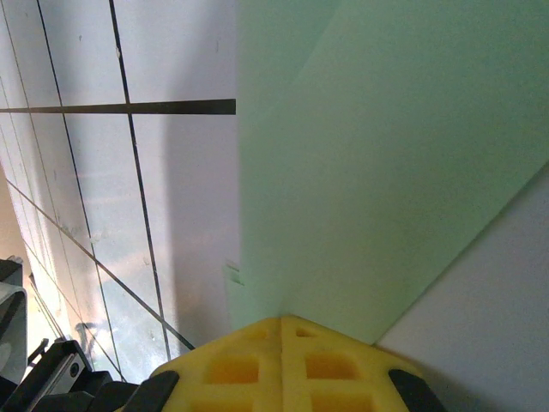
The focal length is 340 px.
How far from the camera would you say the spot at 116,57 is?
~0.131 meters
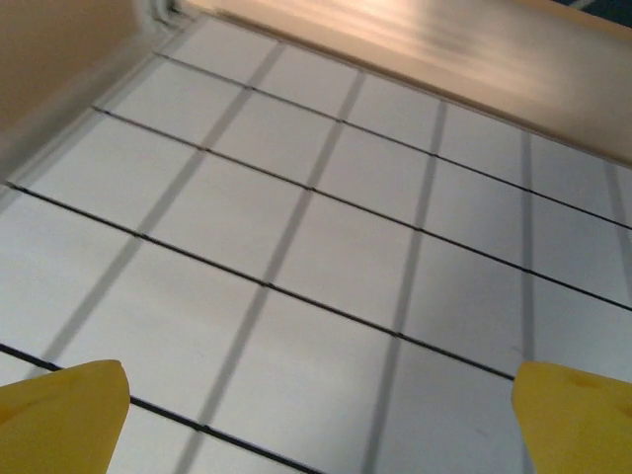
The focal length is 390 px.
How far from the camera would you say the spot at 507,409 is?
~0.262 meters
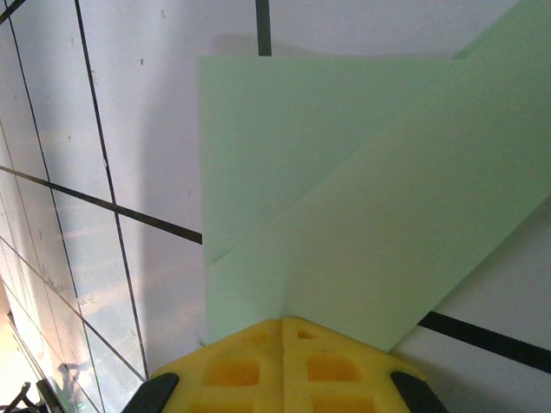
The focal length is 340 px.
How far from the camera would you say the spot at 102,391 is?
~0.262 meters
